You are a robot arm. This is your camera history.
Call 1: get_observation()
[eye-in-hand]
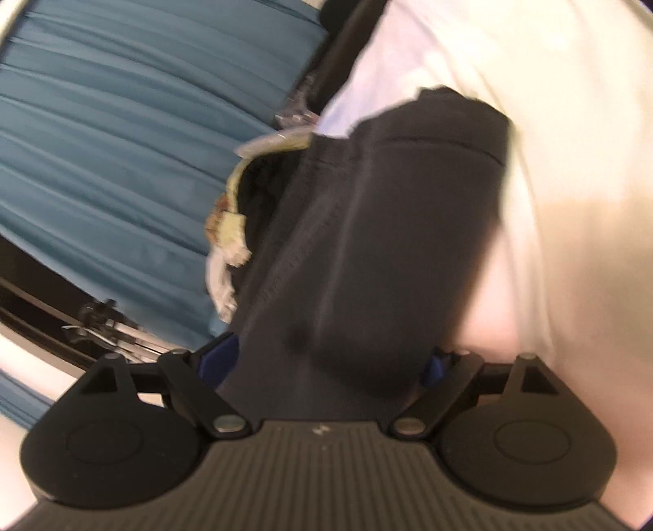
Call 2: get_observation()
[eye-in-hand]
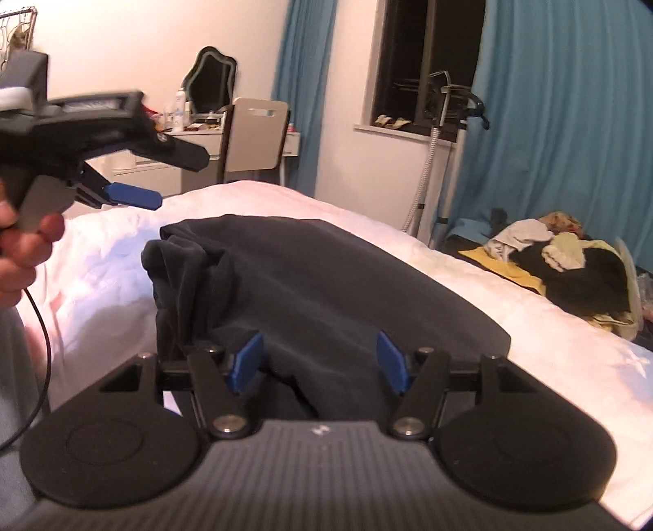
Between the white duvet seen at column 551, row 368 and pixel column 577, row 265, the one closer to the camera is the white duvet seen at column 551, row 368.
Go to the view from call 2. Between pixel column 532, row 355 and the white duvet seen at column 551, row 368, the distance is 4cm.
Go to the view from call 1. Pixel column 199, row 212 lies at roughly 127cm from the camera.
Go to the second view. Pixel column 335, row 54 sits 165cm from the camera.
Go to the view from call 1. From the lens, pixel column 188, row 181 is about 122cm away.
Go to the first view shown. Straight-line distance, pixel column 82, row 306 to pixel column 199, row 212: 93cm.
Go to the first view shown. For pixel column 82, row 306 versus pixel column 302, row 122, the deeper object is pixel column 82, row 306.
